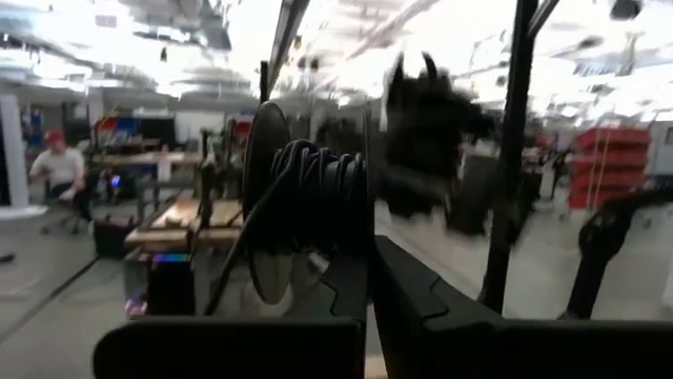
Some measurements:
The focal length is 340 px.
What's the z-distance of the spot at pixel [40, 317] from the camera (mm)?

The spot at pixel [40, 317] sits about 2348 mm away.

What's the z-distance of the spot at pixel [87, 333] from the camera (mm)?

The spot at pixel [87, 333] sits about 2197 mm away.

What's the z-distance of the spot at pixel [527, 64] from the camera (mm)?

The spot at pixel [527, 64] sits about 686 mm away.

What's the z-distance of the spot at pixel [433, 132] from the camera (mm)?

The spot at pixel [433, 132] sits about 290 mm away.

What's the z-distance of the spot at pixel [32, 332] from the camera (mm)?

The spot at pixel [32, 332] sits about 2185 mm away.

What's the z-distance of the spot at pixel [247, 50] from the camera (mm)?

The spot at pixel [247, 50] sits about 4650 mm away.

